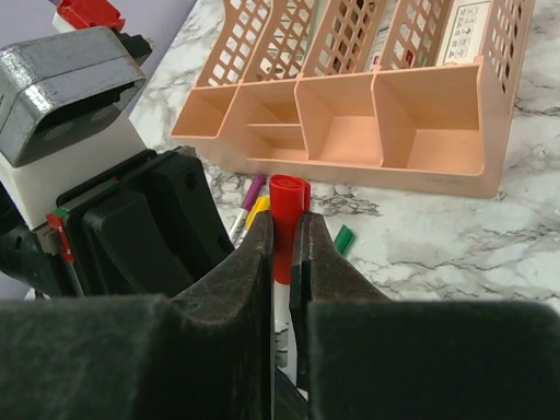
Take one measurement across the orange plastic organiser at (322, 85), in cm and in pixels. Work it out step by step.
True size ≈ 33.4 cm
Opposite edges: (213, 49), (523, 49)
Apparent size = 523 − 213 = 310 px
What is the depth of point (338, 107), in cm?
41.4
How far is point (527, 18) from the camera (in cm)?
38.2
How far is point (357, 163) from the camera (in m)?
0.392
